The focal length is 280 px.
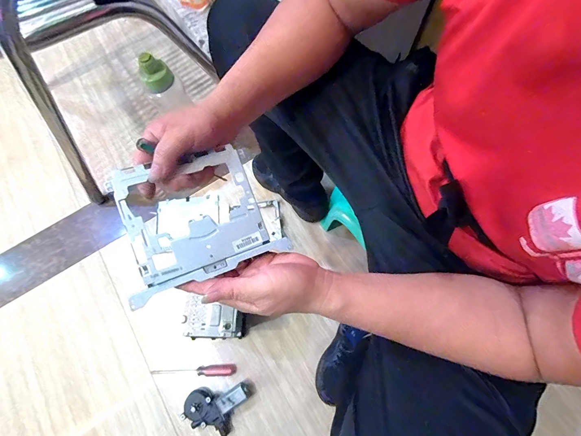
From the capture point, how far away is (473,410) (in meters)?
0.283

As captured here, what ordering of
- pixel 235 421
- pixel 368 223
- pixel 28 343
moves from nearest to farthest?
pixel 368 223 < pixel 235 421 < pixel 28 343

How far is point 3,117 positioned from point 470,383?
144.3 centimetres

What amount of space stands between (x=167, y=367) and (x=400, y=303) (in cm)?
64.4

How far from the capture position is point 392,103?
395 mm

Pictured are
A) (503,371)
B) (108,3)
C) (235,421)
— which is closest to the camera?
(503,371)

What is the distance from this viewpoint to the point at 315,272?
0.291 meters

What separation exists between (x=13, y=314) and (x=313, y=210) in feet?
2.790

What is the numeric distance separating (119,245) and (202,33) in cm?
73.8

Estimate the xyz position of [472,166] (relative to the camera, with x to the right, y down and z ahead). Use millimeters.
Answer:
(177, -50, 273)

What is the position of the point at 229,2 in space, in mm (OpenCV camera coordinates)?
(-99, -350, 456)

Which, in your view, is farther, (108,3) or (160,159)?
(108,3)

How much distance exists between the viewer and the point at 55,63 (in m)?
0.981

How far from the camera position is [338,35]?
364mm

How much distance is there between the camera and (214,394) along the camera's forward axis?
65.3cm

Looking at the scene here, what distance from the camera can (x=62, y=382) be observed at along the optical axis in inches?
26.55

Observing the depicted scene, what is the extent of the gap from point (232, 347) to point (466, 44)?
70.6 centimetres

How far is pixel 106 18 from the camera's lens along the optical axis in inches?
22.41

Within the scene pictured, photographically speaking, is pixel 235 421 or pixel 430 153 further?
pixel 235 421

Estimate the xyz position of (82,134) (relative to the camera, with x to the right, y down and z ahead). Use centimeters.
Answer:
(-68.6, -27.6, 92.5)

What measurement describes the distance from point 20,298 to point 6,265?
0.339 ft

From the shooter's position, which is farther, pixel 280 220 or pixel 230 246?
pixel 280 220

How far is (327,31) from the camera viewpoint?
1.164ft
